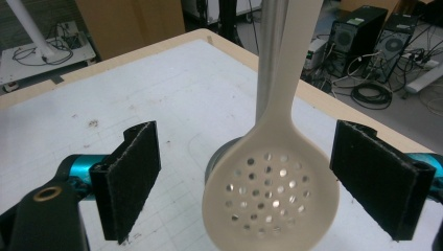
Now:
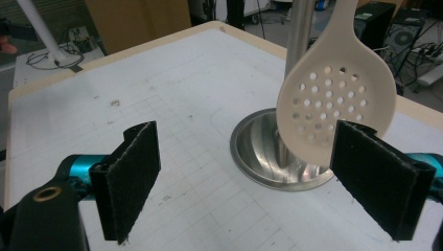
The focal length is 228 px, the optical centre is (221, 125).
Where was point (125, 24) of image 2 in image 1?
[116, 21]
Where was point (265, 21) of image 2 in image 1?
[260, 20]
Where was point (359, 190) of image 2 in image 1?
on the gripper
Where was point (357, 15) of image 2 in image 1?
[349, 20]
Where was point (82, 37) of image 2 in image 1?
[70, 32]
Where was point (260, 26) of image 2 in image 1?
[253, 28]
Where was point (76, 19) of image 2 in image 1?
[65, 13]
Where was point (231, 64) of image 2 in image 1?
[214, 82]
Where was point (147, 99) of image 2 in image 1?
[126, 120]
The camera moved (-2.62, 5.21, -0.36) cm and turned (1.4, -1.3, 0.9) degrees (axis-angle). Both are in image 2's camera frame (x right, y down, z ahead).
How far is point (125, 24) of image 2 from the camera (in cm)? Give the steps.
Same point in image 1: (116, 21)
Lens distortion: small
Without the rotation = (116, 21) rotated by (-1.4, 1.3, -0.9) degrees = (122, 30)
Parallax in y = 30 − 24 = 6 px, too small to triangulate
Depth by eye ≈ 178.2 cm
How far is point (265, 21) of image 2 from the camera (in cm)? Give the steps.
Same point in image 1: (260, 20)
Lens distortion: small
Without the rotation = (260, 20) rotated by (-1.4, 1.3, -0.9) degrees = (263, 26)
Parallax in y = 26 − 21 = 5 px, too small to triangulate
Depth by eye ≈ 241.5 cm
